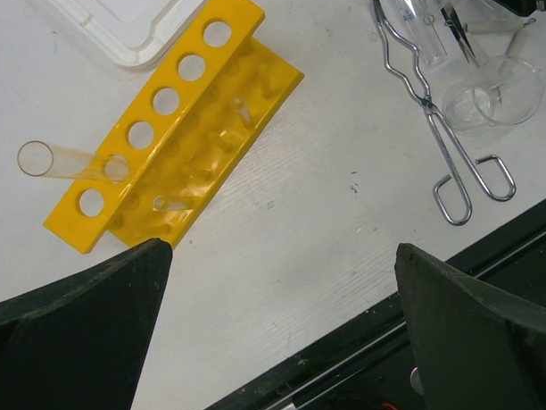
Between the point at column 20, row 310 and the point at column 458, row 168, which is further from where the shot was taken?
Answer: point at column 458, row 168
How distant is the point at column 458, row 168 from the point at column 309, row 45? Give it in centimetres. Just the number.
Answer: 19.0
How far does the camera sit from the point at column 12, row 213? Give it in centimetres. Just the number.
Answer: 39.3
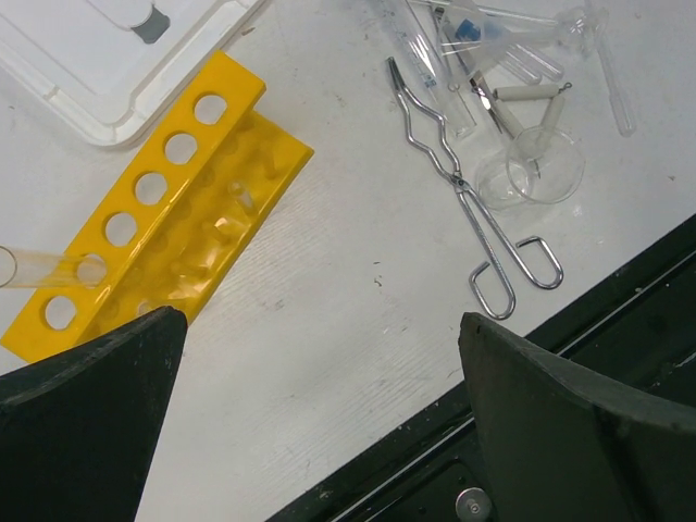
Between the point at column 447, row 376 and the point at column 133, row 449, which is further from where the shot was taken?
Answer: point at column 447, row 376
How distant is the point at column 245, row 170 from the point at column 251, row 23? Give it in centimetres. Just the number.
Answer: 13.0
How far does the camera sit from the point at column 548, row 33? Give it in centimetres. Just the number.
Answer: 42.0
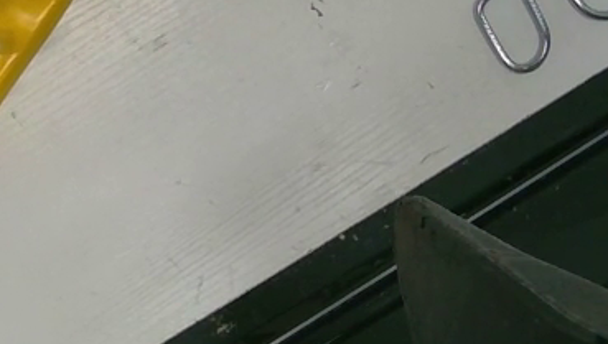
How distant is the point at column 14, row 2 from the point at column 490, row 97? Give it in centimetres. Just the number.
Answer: 25.2
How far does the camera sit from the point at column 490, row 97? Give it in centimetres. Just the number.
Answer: 39.1
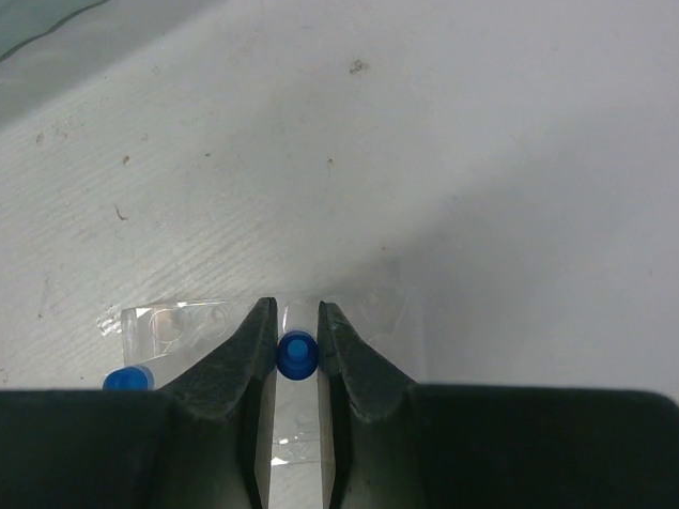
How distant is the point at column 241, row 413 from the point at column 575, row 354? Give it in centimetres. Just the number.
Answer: 23.6
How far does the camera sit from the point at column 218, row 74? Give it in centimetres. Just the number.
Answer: 23.9
